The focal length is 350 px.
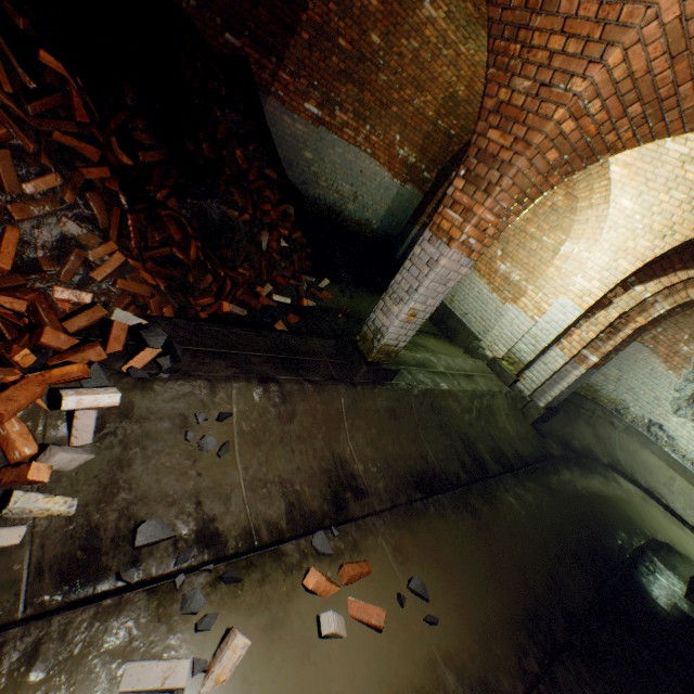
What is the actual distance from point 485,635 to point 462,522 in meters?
1.08

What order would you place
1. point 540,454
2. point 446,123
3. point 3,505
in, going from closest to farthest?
point 3,505 → point 540,454 → point 446,123

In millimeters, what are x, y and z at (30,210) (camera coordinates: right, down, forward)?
(-2258, -972, 2479)

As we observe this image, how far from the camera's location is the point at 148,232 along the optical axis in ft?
11.1

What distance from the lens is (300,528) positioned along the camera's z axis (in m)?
2.78

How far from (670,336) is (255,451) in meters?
9.06

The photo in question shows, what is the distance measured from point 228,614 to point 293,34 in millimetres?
7542

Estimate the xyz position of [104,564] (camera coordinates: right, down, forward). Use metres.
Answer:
(-1.39, 1.25, 2.00)

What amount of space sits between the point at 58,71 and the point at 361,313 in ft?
17.2

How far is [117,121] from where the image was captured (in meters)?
3.78

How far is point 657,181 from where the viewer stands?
15.9 feet

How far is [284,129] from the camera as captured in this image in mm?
6598

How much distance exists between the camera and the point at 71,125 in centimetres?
271

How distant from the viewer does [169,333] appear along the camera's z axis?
3.14m

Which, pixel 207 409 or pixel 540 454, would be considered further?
pixel 540 454

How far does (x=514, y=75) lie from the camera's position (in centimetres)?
282

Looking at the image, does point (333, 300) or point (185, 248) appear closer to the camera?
point (185, 248)

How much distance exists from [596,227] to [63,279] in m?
7.53

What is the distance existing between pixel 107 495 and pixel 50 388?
79cm

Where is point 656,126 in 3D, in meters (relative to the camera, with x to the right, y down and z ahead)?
(2.51, -1.79, 2.81)

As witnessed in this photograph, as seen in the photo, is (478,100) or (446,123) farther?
(446,123)

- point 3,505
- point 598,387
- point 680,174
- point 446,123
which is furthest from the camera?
point 598,387

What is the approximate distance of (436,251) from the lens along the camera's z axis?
3.55 metres
